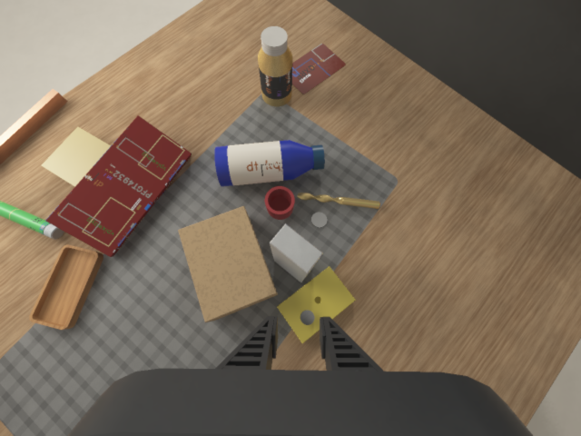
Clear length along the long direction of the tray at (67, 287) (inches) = 3
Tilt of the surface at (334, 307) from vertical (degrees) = 90
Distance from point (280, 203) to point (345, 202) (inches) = 3
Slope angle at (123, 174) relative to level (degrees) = 24
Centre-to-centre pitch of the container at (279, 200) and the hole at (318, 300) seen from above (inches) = 5
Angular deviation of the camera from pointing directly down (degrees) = 17
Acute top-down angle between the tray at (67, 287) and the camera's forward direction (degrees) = 11
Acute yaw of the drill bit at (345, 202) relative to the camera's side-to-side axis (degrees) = 7
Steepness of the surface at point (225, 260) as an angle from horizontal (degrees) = 0
